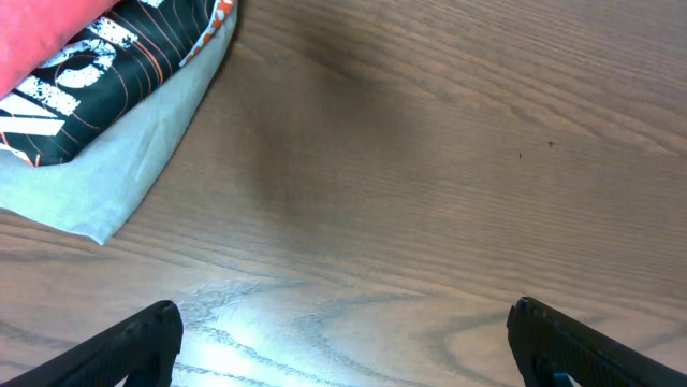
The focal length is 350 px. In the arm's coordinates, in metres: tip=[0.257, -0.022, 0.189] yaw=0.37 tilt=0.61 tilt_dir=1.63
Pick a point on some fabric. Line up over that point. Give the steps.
Fabric: at (79, 197)
Where the gripper would land: (294, 263)
Offset right in the image ≈ -0.150 m
Offset up in the image ≈ 0.047 m
Image right, in the arm's axes = (cos(yaw), sin(yaw)) = (cos(0.37), sin(0.37)) = (0.932, 0.362)
Image up, in the arm's axes = (-sin(yaw), cos(yaw)) = (-0.362, 0.932)
Move = offset right · image right + offset up · image up = -0.150 · (0.932, 0.362) + 0.047 · (-0.362, 0.932) = (-0.157, -0.010) m
Goal = tip + move = (0.257, -0.022) + (-0.157, -0.010) = (0.100, -0.032) m
Length of the move = √((-0.157)² + (-0.010)²) = 0.157 m
Lined up to begin with (within 0.02 m)? 0.157 ≥ 0.02, so no
